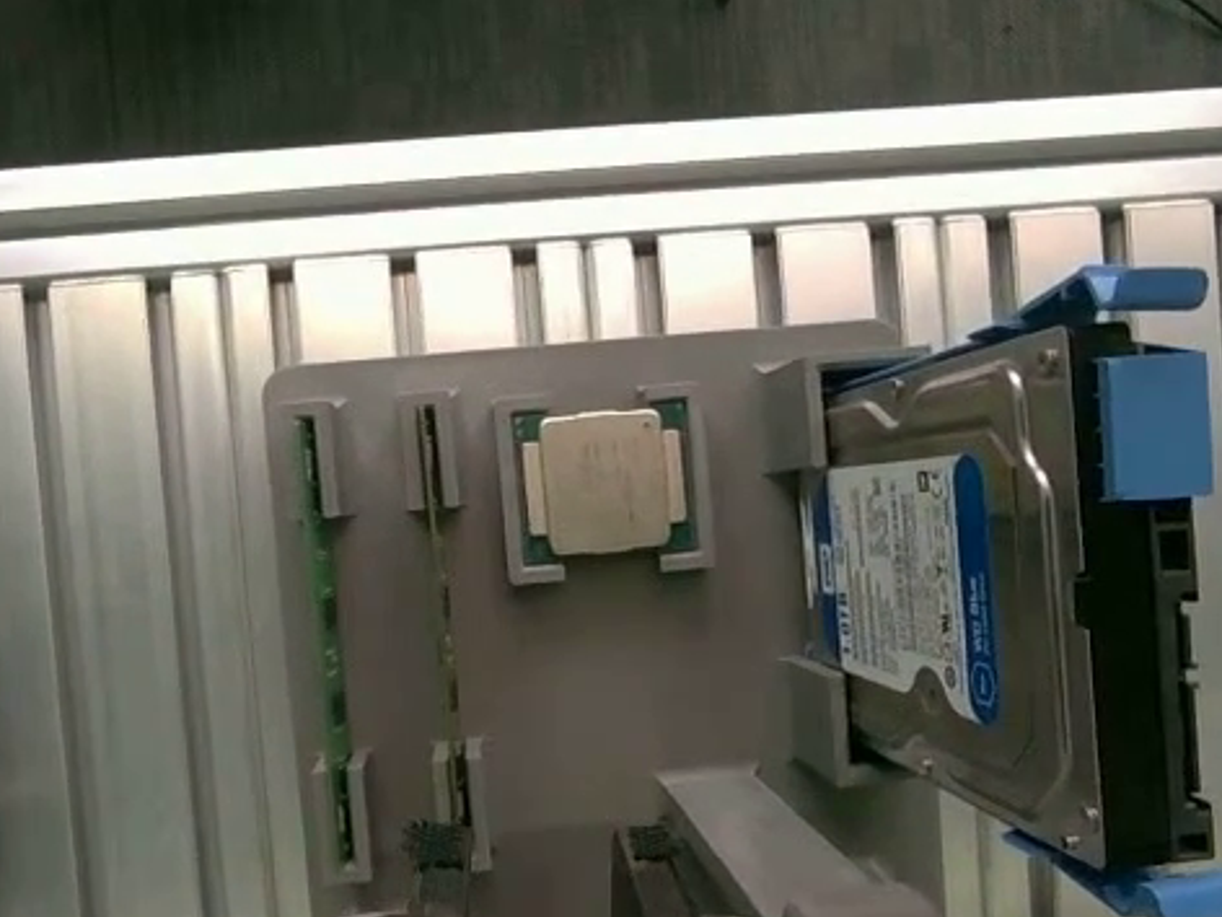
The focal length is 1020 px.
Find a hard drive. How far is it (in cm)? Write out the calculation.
Pixel: (1000, 511)
Edge pixels: (1006, 341), (1009, 823)
Size in the image = sqrt((1009 - 1006)**2 + (823 - 341)**2) = 482 px
True size ~ 10.0 cm
Distance = focal length * true size / size in the image = 1020 * 10.0 / 482 = 21.2 cm
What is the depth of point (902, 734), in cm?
26.4
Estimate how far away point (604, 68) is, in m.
1.188
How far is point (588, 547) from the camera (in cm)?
31.6
